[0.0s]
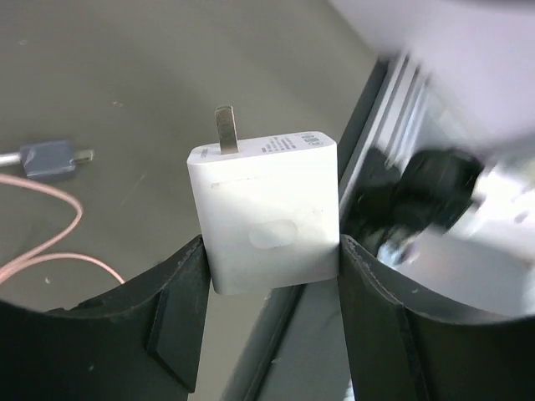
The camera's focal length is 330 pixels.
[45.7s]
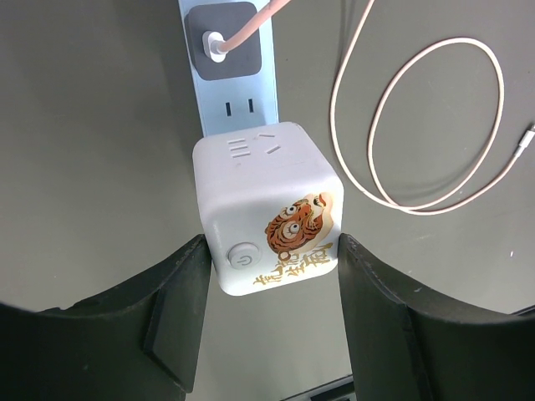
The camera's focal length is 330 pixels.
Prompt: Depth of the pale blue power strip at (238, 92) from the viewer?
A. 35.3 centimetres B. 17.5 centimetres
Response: B

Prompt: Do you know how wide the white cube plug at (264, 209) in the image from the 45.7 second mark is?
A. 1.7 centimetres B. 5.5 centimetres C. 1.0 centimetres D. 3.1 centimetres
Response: B

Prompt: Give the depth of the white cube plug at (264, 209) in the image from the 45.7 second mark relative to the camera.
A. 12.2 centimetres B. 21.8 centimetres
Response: A

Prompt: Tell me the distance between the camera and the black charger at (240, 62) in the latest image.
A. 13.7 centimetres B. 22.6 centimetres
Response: A

